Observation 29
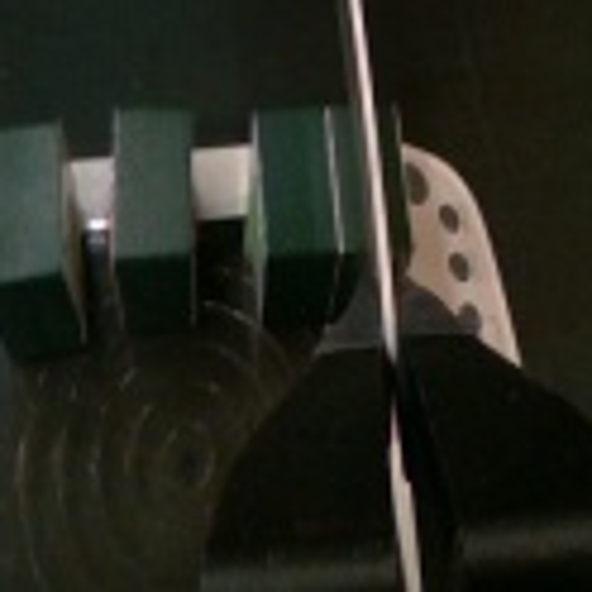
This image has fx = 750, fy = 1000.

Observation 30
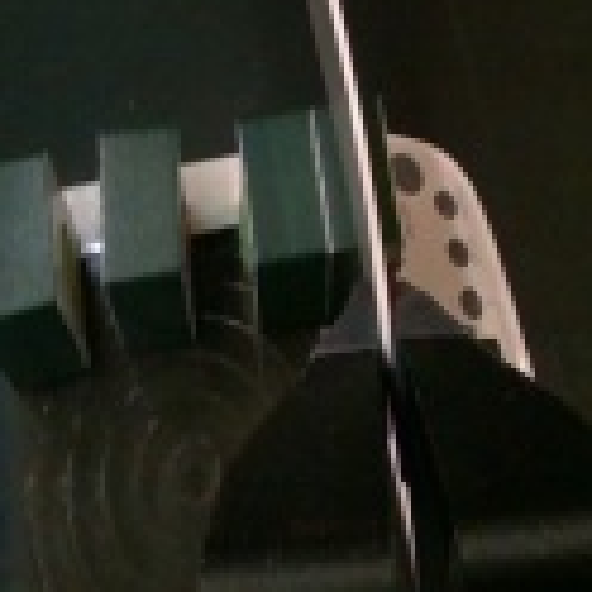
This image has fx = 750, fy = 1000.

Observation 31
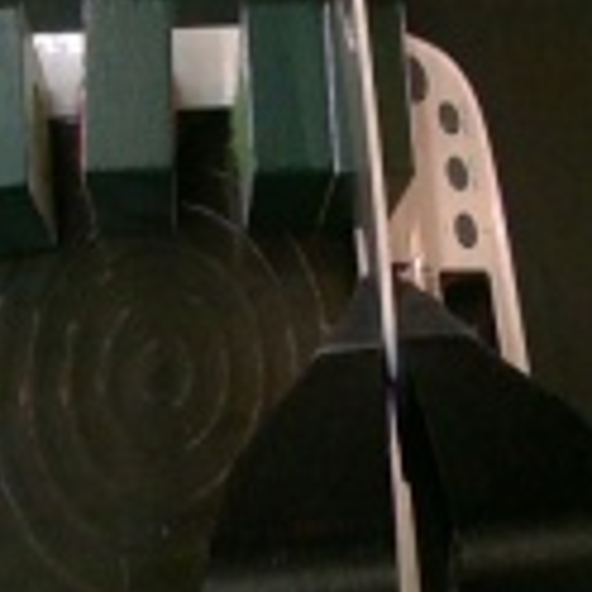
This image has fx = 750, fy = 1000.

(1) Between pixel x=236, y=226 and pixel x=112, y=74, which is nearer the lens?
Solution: pixel x=112, y=74
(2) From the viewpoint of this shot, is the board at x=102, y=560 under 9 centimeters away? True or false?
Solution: False.
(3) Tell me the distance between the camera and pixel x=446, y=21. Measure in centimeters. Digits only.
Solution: 27.5
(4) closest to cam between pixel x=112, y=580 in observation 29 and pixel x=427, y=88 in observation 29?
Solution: pixel x=112, y=580 in observation 29
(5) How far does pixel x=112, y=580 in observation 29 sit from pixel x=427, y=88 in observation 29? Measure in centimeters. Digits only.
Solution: 18.7
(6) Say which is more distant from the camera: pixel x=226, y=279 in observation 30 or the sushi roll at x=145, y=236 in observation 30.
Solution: pixel x=226, y=279 in observation 30
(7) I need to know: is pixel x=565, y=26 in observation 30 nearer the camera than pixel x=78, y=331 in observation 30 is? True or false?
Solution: False.
